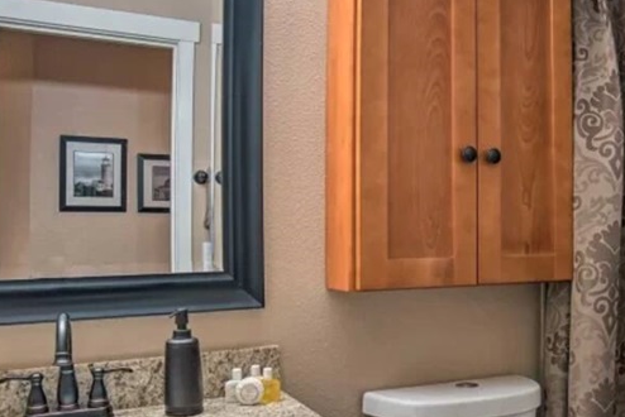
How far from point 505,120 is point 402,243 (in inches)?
16.3

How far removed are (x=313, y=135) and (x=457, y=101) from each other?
1.13 feet

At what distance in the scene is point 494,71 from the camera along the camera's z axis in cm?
155

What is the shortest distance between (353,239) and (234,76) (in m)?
0.43

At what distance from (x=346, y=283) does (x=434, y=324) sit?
13.3 inches

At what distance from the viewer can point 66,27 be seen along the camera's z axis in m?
1.47

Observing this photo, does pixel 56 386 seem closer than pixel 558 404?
Yes

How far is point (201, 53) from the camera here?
1526 millimetres

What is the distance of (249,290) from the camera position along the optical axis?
1.49 meters

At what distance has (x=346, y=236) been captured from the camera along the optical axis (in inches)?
57.5

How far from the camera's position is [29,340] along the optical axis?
1.37 meters

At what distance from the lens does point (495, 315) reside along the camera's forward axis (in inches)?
67.0

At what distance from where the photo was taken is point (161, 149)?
4.86 feet

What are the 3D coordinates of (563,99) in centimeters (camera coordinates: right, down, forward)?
(64, -28, 160)

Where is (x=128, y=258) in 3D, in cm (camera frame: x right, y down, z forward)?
(-36, 11, 145)

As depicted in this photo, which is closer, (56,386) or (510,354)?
(56,386)

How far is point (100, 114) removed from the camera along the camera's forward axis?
4.79ft

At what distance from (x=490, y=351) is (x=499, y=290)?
0.57 feet

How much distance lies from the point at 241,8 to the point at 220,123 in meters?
0.26

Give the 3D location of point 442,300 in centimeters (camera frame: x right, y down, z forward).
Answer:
(34, 24, 166)
